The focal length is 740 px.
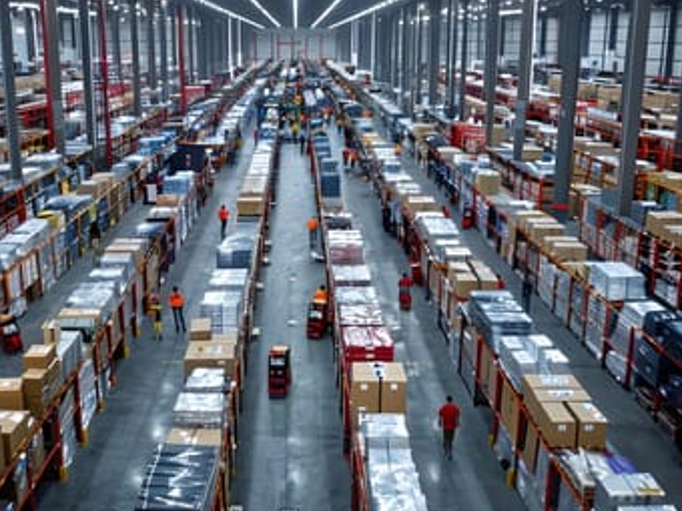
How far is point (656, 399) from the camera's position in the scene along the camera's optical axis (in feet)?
43.8

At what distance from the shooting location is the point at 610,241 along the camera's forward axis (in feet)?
68.6

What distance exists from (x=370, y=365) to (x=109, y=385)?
5642mm

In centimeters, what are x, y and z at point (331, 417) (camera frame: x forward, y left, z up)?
(1321, 18, -287)

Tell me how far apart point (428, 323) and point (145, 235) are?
7876 millimetres

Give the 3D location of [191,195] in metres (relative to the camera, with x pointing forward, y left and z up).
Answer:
(26.24, 5.39, 2.17)

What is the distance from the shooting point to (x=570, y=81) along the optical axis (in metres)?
23.8

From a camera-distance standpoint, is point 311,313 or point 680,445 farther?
point 311,313

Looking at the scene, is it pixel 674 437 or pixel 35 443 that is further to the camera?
pixel 674 437

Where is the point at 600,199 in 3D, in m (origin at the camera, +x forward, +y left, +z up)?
(22.47, -7.66, 1.68)

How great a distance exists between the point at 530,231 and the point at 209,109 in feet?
114

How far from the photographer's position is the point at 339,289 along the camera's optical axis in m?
15.0

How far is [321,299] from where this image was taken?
55.1 feet

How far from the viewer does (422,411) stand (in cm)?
1357

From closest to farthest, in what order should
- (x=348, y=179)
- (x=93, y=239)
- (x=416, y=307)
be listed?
1. (x=416, y=307)
2. (x=93, y=239)
3. (x=348, y=179)

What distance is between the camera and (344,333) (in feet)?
42.2

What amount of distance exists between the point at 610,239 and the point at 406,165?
19.0 metres

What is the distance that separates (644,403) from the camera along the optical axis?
13.8 m

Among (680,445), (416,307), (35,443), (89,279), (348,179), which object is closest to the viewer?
(35,443)

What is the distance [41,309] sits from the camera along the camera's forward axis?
17.9 metres

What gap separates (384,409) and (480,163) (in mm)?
18558

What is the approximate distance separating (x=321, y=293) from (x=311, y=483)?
632 centimetres
